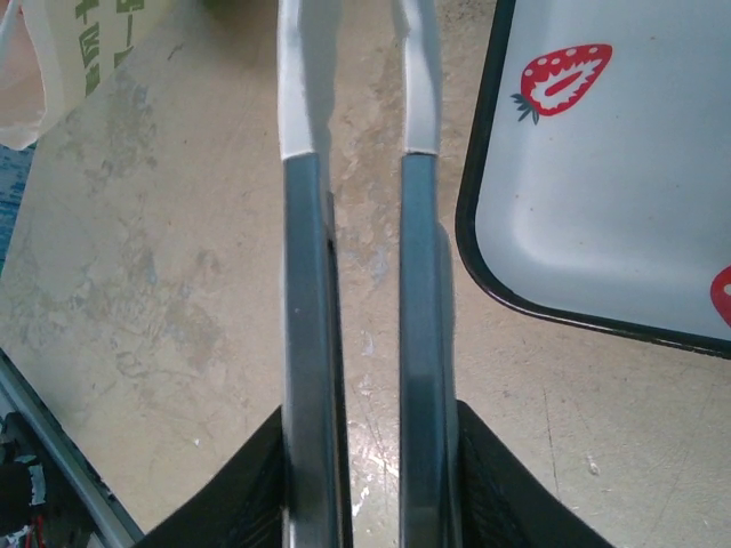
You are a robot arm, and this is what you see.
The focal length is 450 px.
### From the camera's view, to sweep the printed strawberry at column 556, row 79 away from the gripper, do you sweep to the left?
no

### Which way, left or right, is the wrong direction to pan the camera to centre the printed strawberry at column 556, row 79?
left

